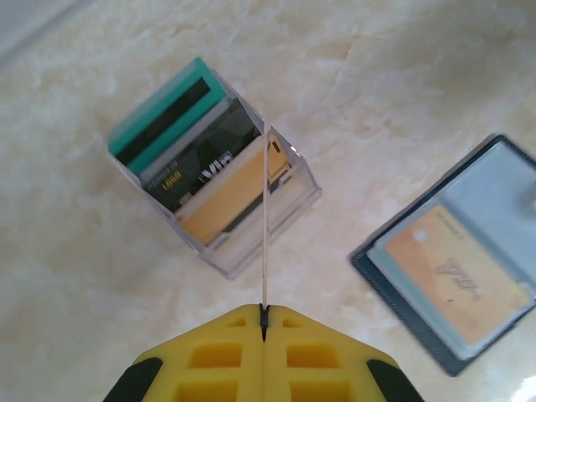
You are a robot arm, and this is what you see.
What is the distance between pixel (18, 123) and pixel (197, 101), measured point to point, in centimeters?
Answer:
23.9 cm or so.
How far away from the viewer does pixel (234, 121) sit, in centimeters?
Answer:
Depth: 23.8 cm.
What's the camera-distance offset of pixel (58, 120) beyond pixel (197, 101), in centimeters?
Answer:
Roughly 9.7 cm.
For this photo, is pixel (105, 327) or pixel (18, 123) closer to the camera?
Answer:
Pixel (105, 327), it seems.
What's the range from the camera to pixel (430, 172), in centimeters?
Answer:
It's roughly 26.5 cm from the lens.
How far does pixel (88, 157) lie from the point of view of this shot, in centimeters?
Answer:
32.3 cm.
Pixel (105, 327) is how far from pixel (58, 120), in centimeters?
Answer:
I get 21.9 cm.
